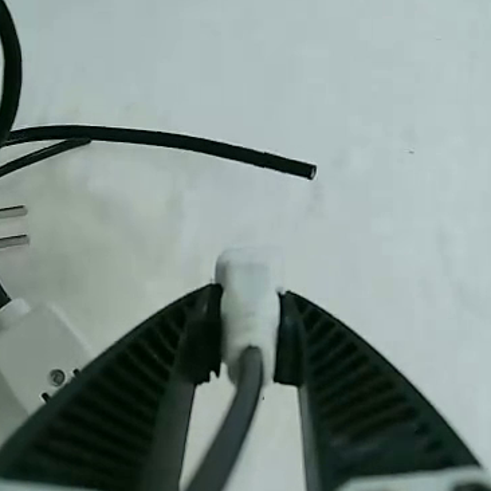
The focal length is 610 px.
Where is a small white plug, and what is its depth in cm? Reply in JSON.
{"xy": [248, 321], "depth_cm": 12.4}
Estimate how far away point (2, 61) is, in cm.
27.1
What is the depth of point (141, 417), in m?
0.095
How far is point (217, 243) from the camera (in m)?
0.247
